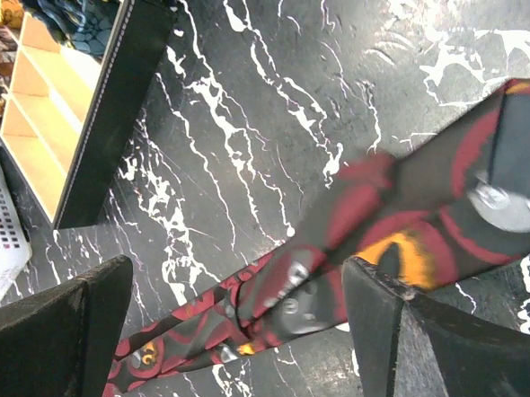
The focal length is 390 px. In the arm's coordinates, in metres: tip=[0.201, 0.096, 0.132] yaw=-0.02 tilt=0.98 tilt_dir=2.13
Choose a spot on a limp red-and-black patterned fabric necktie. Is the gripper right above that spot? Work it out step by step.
Limp red-and-black patterned fabric necktie: at (517, 179)
Going straight down, the gripper lands at: (353, 234)
Offset right in the picture: about 0.080 m
Offset up in the picture: about 0.033 m
Picture right, in the arm's axes = (cos(yaw), sin(yaw)) = (cos(-0.02), sin(-0.02)) = (1.000, -0.020)
Picture up, in the arm's axes = (-sin(yaw), cos(yaw)) = (0.020, 1.000)
Move = offset right * picture right + offset up * picture up = 0.080 * (1.000, -0.020) + 0.033 * (0.020, 1.000) = (0.081, 0.031) m
Target = tip + move = (0.201, 0.096) + (0.081, 0.031) = (0.282, 0.127) m
Length of the move = sqrt(0.081^2 + 0.031^2) = 0.087 m
Lined up (within 0.02 m)? 0.087 >= 0.02, so no
